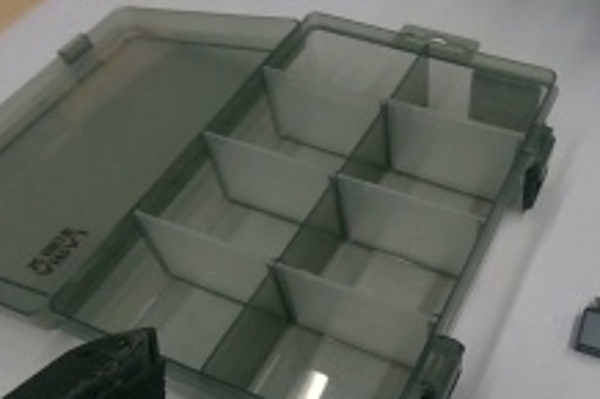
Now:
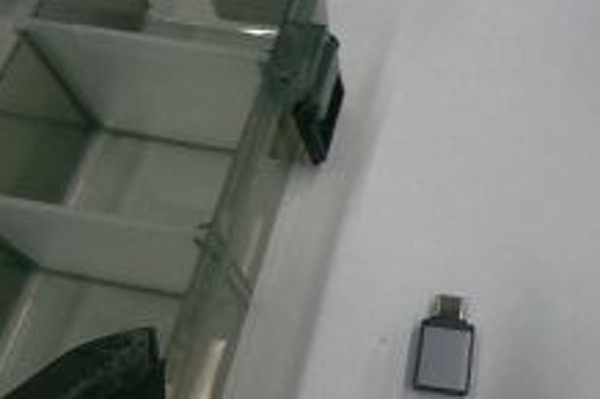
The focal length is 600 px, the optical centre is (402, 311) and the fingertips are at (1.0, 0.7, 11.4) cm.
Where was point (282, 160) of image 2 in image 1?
[510, 200]
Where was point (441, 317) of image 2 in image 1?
[597, 309]
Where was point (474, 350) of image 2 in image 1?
out of view
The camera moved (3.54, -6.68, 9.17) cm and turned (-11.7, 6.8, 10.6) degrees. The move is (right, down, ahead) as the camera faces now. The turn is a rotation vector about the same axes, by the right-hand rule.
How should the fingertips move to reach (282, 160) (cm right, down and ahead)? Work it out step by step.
Match in image 1: (510, 200)
Lens distortion: small
With the camera's turn undone = (510, 200) rotated by (11.7, -6.8, -10.6) degrees = (407, 57)
Disparity in x = 407 - 282 = 125 px
Pixels from centre = 407 - 402 = 5 px
Depth = (focal length * move right - pixels from centre * move ahead) / disparity = (600 * 3.54 - 5 * 9.17) / 125 = (2124 - 45.85) / 125 = 2078.15 / 125 = 16.6 cm
Right of the camera = (x - centre x) * depth / focal length = (282 - 402) * 16.6 / 600 = -3.3 cm
Down from the camera = (y - centre y) * depth / focal length = (160 - 311) * 16.6 / 600 = -4.2 cm
From the fingertips = (right, down, depth) - fingertips = (-3.3, -4.2, 16.6) - (1.0, 0.7, 11.4) = (-4.3, -4.9, 5.2) cm
Is that point where the fingertips would close? no
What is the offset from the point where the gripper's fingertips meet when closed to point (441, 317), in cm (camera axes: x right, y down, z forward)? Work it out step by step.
Match in image 1: (597, 309)
Lens distortion: small
With the camera's turn undone = (597, 309) rotated by (11.7, -6.8, -10.6) degrees = (510, 158)
Disparity in y = 158 - 317 = -159 px
Pixels from centre = 158 - 311 = -153 px
Depth = (focal length * move down - pixels from centre * move ahead) / disparity = (600 * (-6.68) - (-153) * 9.17) / (-159) = (-4008 - (-1403.01)) / (-159) = -2604.99 / (-159) = 16.4 cm
Right of the camera = (x - centre x) * depth / focal length = (441 - 402) * 16.4 / 600 = 1.1 cm
Down from the camera = (y - centre y) * depth / focal length = (317 - 311) * 16.4 / 600 = 0.2 cm
From the fingertips = (right, down, depth) - fingertips = (1.1, 0.2, 16.4) - (1.0, 0.7, 11.4) = (0.1, -0.5, 5.0) cm
Is that point where the fingertips would close? no
